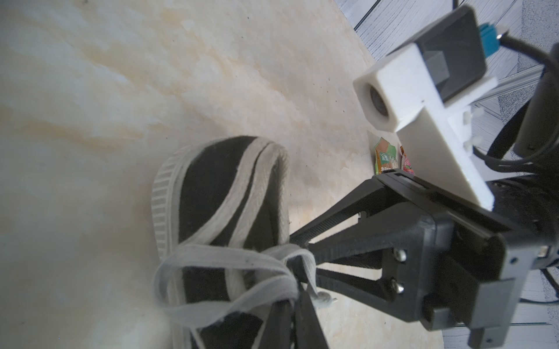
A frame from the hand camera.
How far is the green packet laterally from where the fingertips are? I need it in centimeters. Roughly is fine.
19 centimetres right
Please estimate how far the green packet lies ahead of the gripper tips along its pointing axis. I need it in centimeters. Roughly is fine.
31 centimetres
